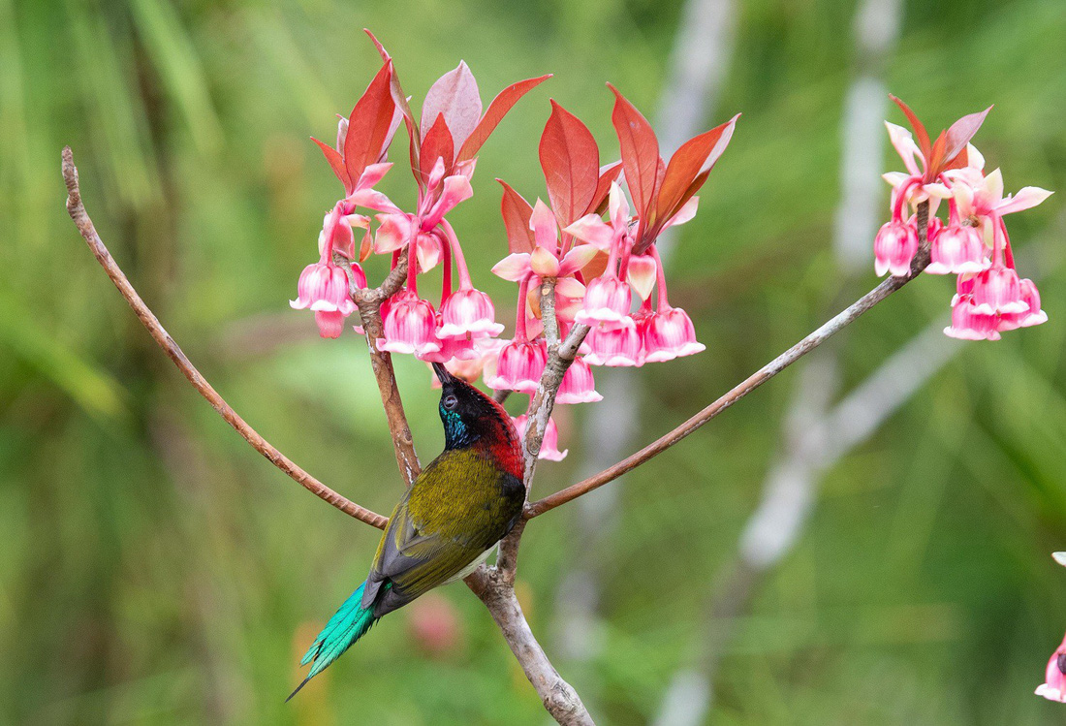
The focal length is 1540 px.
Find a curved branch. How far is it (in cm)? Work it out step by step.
Pixel: (739, 388)
Endpoints: (525, 516), (925, 257)
Apparent size = sqrt((925 - 525)^2 + (516 - 257)^2) = 477 px
Physical size: about 10.3 cm
Depth = focal length * physical size / apparent size = 1540 * 10.3 / 477 = 33.3 cm
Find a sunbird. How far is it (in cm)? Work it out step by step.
Pixel: (436, 517)
Endpoints: (286, 700), (507, 412)
Apparent size = sqrt((507 - 286)^2 + (700 - 412)^2) = 363 px
Physical size: about 9.7 cm
Depth = focal length * physical size / apparent size = 1540 * 9.7 / 363 = 41.2 cm
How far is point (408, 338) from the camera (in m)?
0.352
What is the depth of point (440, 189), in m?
0.346
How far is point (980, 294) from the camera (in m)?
0.368
